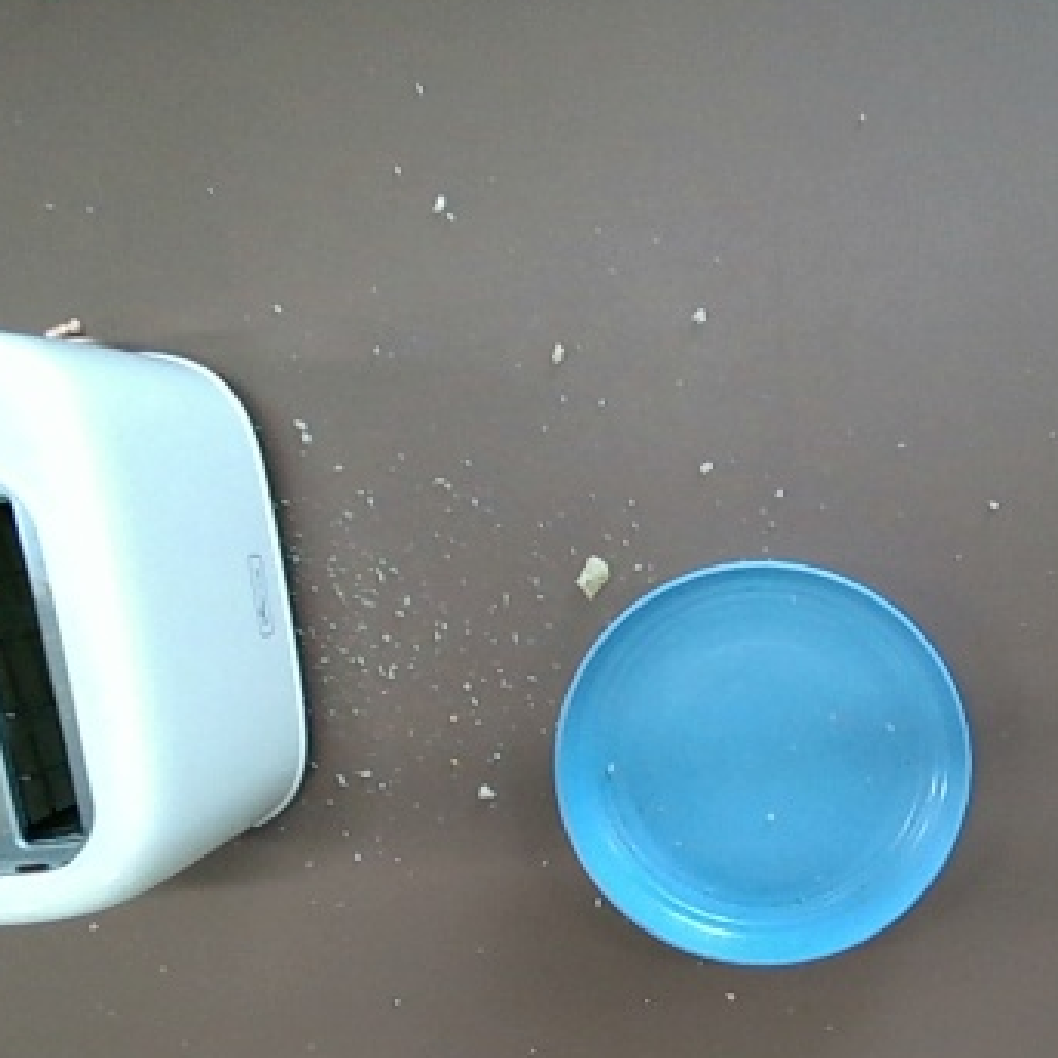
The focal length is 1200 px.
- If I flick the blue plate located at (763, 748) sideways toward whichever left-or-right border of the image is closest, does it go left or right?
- Right.
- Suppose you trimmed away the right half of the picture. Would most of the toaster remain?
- Yes.
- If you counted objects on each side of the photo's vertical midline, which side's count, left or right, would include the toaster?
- Left.
